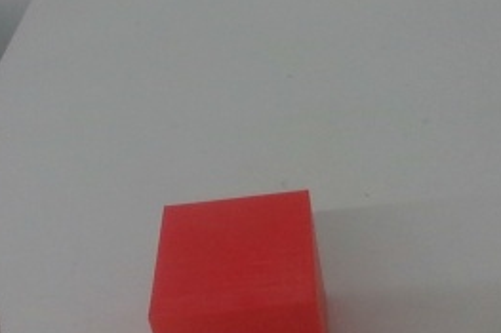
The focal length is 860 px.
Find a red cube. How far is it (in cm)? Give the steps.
Position in the image: (240, 301)
Endpoints: (149, 316), (325, 299)
Span in pixels = sqrt((325 - 149)^2 + (316 - 299)^2) = 177 px
True span: about 5.2 cm
Distance from the camera = focal length * true span / span in pixels = 860 * 5.2 / 177 = 25.3 cm
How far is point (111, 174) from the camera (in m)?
0.403
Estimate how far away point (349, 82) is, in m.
0.432
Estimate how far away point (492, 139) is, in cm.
37.5
